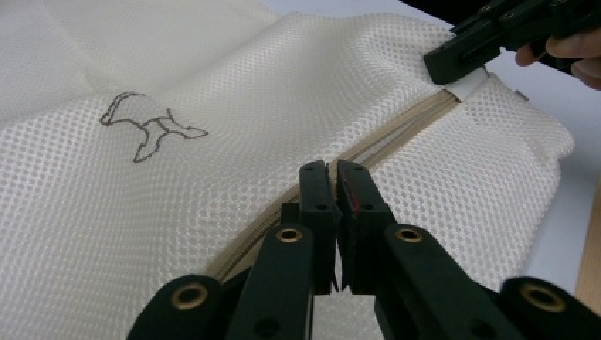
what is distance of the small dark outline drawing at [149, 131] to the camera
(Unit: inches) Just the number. 8.0
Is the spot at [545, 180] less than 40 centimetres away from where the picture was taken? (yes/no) Yes.
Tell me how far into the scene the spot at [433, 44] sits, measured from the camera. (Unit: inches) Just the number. 8.6
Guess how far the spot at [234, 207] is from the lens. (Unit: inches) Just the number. 5.3
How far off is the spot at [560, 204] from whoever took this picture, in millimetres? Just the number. 248
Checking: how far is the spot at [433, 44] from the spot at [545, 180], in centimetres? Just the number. 11.6
